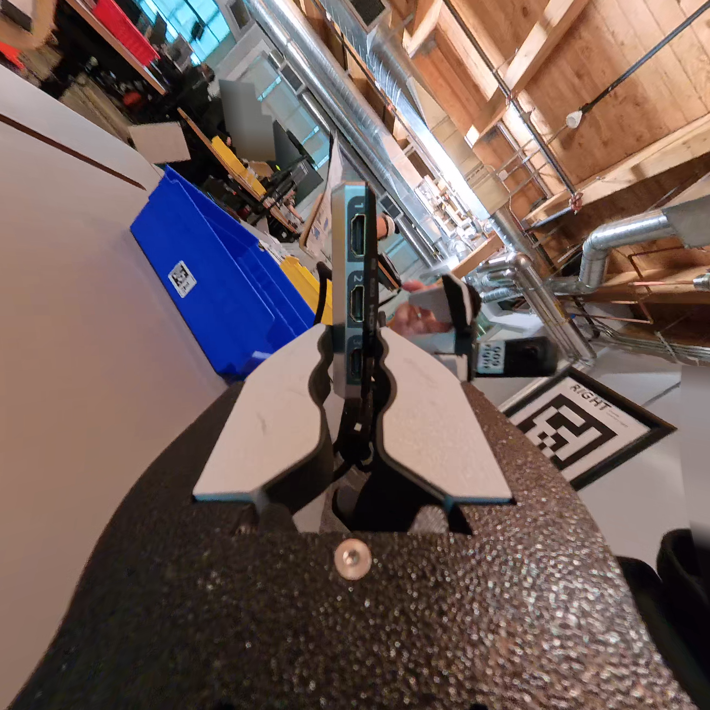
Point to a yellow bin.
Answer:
(303, 274)

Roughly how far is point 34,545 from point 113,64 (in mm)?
2429

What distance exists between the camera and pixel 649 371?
312.9 cm

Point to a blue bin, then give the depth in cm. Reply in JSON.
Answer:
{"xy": [230, 276], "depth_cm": 35.0}

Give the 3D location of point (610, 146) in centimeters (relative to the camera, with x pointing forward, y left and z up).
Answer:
(267.8, -229.8, 187.6)

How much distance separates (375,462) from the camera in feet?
0.253

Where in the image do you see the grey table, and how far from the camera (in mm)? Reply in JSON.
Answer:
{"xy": [77, 307], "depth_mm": 255}

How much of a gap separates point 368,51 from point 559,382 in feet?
13.498

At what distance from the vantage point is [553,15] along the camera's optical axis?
2.001 meters

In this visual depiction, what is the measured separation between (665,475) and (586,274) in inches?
71.55

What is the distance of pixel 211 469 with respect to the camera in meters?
0.067

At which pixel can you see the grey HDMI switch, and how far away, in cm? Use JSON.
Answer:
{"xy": [351, 269], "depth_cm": 11.9}

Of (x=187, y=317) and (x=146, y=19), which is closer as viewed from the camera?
(x=187, y=317)

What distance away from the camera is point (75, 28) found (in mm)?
1377

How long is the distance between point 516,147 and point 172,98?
12.416 ft

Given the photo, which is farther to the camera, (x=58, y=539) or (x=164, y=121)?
(x=164, y=121)

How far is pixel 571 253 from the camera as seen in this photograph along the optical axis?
3610 millimetres

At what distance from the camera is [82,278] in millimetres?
284

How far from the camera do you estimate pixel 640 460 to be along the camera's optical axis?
2560mm

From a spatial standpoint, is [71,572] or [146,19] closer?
[71,572]

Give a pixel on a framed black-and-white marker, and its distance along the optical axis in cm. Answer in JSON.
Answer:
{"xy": [568, 426], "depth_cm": 66.7}

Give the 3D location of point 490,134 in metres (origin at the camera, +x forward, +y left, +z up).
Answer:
(3.671, -1.670, 2.723)
